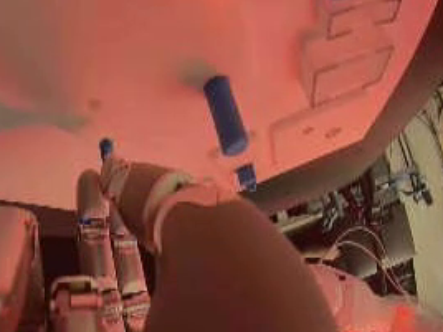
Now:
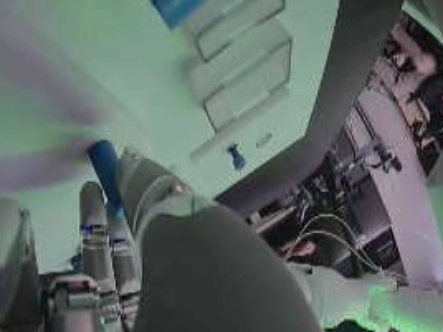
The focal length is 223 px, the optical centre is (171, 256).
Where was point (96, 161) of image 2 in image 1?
[216, 92]
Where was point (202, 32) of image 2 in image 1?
[335, 13]
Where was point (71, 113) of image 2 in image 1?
[207, 35]
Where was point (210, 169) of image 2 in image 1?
[282, 145]
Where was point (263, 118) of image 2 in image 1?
[340, 110]
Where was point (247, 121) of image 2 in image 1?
[334, 105]
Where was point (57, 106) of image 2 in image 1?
[199, 21]
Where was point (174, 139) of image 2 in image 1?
[269, 103]
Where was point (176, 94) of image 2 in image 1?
[289, 59]
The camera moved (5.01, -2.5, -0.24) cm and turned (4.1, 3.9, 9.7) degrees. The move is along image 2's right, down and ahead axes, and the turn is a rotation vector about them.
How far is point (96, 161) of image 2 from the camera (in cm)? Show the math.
Match in image 1: (216, 92)
Lens distortion: too large to triangulate
Depth ≈ 12.3 cm
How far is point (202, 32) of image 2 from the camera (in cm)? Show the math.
Match in image 1: (335, 13)
Lens distortion: too large to triangulate
Depth ≈ 8.7 cm
